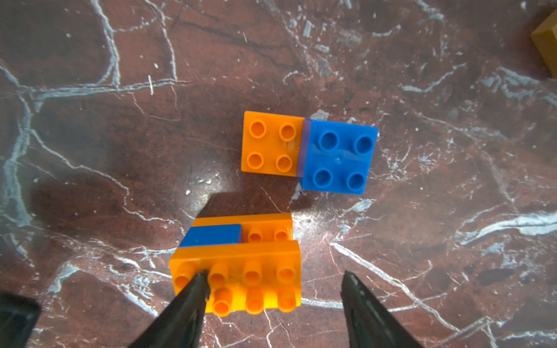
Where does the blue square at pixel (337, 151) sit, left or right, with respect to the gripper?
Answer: right
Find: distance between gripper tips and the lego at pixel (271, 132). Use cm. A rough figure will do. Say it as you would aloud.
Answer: seven centimetres
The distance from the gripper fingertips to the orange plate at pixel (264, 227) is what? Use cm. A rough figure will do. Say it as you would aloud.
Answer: three centimetres
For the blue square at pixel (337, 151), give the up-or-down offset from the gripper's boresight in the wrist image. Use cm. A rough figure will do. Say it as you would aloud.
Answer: up five centimetres
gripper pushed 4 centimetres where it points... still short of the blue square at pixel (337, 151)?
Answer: no
